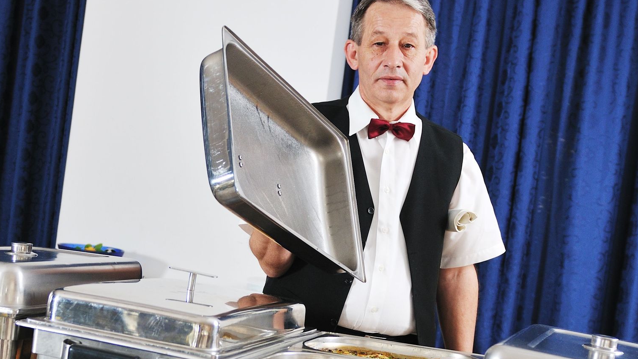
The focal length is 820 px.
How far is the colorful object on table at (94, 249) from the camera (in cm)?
296.7
